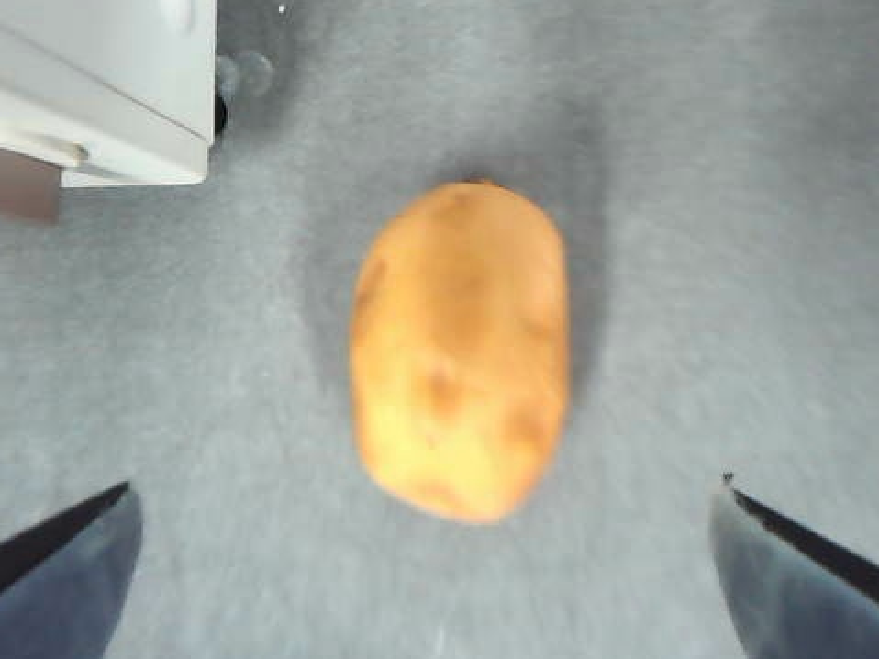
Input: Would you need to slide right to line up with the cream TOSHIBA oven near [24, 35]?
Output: No.
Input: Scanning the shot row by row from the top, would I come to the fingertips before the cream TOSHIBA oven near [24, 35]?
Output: No.
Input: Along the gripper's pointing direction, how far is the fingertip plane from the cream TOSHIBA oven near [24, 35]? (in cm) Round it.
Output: 7 cm.
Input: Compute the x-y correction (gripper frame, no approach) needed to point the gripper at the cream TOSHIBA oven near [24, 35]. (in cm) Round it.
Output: Left 9 cm / up 7 cm.
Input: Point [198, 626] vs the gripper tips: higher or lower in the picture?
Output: Lower.
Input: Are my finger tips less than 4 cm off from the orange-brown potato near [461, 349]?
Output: No.
